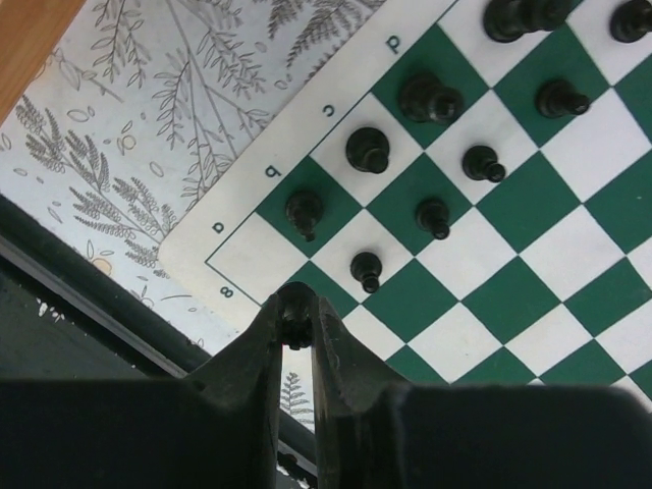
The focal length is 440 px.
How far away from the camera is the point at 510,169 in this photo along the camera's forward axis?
0.678ft

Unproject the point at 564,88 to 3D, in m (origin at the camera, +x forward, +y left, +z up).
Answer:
(0.186, -0.098, 0.064)

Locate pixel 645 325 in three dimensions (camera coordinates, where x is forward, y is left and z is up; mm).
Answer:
(247, -173, -44)

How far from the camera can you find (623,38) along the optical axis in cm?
18.2

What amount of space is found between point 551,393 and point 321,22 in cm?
17.8

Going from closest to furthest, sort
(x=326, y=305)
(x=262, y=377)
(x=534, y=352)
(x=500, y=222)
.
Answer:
(x=262, y=377) → (x=326, y=305) → (x=500, y=222) → (x=534, y=352)

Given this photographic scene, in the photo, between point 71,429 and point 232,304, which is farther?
point 232,304

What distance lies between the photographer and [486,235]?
22.0cm

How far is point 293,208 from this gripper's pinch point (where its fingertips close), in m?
0.051

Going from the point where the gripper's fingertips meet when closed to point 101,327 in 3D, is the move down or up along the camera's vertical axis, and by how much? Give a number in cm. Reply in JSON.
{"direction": "down", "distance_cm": 2.6}

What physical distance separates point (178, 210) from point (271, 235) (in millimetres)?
46

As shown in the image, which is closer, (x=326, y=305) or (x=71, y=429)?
(x=71, y=429)

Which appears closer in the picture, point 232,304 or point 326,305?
point 326,305

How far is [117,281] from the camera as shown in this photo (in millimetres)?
220

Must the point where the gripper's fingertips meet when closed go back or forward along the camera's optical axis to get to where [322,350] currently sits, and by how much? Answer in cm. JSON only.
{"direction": "back", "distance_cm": 5.3}

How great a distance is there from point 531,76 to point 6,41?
0.201 metres

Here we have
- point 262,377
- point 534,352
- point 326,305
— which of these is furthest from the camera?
point 534,352

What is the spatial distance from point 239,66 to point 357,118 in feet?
0.178

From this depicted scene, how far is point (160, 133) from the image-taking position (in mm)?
192

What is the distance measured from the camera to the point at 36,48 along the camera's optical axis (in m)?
0.163

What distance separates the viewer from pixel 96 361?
23.8 cm

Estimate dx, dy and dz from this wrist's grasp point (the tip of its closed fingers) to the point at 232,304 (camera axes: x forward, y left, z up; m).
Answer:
(0.078, 0.040, -0.011)

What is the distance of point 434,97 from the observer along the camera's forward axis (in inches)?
6.19

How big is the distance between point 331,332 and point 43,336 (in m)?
0.200

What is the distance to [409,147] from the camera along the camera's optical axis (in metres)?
0.200

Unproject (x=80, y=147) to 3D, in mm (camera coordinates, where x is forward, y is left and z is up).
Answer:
(192, 111, 44)

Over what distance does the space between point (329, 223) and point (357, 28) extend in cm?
8.5
